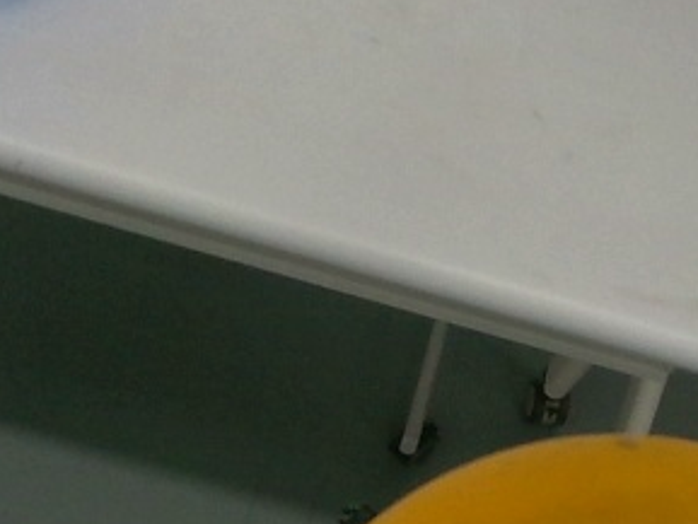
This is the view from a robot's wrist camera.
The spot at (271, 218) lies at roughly 18 inches from the camera.
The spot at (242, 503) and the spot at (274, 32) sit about 28 inches from each other.
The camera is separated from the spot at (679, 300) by 18 inches.
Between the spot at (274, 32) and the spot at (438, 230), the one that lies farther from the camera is the spot at (274, 32).
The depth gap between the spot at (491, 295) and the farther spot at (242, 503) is 26 inches.
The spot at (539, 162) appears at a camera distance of 20 inches.
